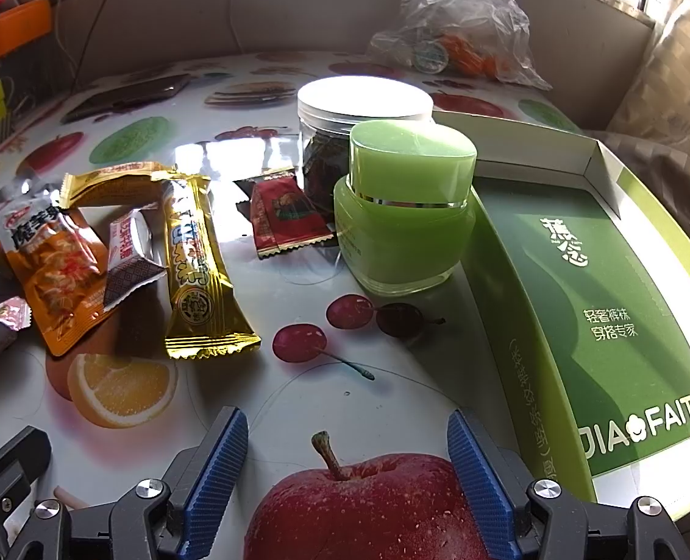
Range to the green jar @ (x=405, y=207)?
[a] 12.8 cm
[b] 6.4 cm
[a]

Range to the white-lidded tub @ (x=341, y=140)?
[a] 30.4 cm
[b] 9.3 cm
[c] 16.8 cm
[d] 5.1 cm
[c]

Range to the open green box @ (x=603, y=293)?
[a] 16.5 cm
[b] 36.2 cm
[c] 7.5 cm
[a]

